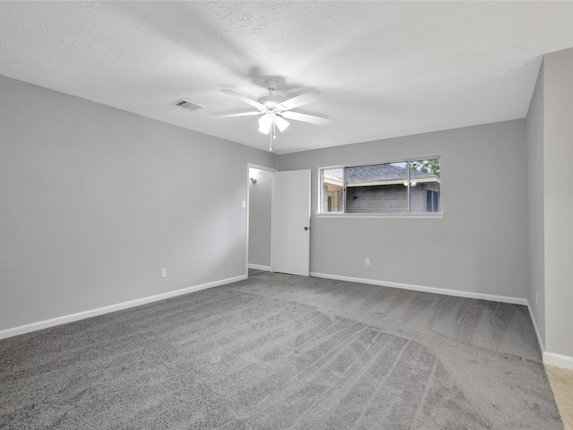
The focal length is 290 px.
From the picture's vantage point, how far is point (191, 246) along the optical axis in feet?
14.3

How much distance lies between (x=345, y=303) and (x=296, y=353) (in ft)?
5.15

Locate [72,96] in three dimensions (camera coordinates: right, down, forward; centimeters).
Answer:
(-234, -130, 316)

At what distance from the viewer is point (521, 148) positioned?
3775 millimetres

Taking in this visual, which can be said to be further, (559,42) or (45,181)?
(45,181)

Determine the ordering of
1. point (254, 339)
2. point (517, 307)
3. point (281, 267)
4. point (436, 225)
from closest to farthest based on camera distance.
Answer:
point (254, 339), point (517, 307), point (436, 225), point (281, 267)

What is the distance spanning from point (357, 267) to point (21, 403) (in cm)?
435

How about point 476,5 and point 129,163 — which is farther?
point 129,163

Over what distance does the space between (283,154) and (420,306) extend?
384cm

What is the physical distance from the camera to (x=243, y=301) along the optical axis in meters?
3.91

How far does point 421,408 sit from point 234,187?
4.10 metres

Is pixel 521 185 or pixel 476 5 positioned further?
pixel 521 185

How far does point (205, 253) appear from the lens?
4.58m

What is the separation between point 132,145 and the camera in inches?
146

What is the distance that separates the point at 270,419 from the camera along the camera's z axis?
1.65m

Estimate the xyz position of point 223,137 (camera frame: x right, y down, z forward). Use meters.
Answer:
(-1.06, -1.29, 4.81)

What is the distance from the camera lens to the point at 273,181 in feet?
19.8

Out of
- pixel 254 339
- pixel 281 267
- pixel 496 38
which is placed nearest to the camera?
pixel 496 38

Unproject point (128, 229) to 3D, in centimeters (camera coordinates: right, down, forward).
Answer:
(-199, 18, 364)

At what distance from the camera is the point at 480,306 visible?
12.1 ft

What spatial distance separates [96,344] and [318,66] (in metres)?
3.16

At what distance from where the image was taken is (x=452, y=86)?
2894 mm

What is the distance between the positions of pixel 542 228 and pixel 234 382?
2723 millimetres
